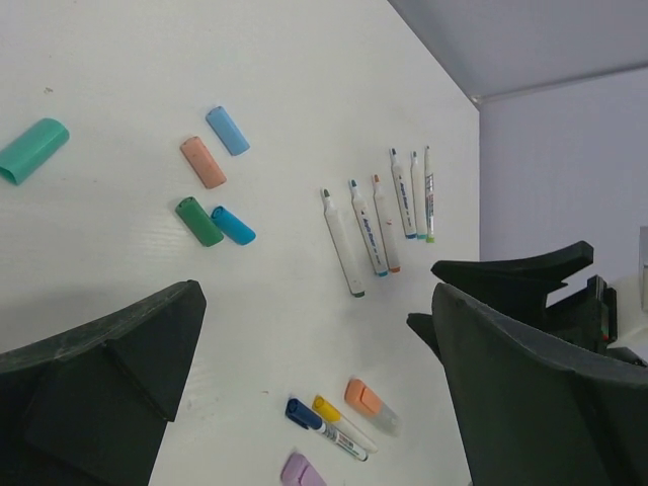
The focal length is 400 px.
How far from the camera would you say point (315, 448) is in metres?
0.331

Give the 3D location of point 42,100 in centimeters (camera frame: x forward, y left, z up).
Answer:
(17.1, 12.5, 6.4)

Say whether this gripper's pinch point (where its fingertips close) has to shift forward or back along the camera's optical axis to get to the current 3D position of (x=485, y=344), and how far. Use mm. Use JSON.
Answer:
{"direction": "back", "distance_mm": 50}

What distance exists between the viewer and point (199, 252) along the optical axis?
23.8cm

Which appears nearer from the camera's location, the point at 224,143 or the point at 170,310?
the point at 170,310

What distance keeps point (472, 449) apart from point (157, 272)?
0.175 metres

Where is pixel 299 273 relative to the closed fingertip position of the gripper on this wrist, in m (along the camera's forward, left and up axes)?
(0.166, 0.019, -0.005)

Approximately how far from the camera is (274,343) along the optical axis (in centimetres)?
29.1

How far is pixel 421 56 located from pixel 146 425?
555 mm

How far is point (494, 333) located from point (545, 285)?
0.253 m

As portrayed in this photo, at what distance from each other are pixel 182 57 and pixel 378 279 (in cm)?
27.9

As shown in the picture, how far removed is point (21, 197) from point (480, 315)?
0.603 feet

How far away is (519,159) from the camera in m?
0.784

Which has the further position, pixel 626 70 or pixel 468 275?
pixel 626 70

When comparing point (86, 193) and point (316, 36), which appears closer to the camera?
point (86, 193)

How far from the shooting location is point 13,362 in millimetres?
71

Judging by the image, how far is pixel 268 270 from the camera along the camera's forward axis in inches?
11.29

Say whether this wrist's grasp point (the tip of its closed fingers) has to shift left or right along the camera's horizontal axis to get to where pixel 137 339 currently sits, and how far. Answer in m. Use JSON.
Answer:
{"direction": "left", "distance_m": 0.045}

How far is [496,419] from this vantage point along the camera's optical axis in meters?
0.093

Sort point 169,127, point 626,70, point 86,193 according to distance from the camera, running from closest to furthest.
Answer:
point 86,193, point 169,127, point 626,70

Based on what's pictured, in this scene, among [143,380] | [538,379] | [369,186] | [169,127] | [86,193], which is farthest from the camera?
[369,186]

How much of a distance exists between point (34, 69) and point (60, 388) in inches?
6.29

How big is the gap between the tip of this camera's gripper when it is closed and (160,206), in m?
0.117

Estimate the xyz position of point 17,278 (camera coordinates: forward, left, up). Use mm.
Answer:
(163, 129, -13)

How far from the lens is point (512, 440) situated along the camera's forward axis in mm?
85

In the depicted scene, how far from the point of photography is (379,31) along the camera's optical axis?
0.434 m

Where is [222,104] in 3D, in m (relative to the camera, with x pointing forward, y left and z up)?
(0.254, 0.068, 0.091)
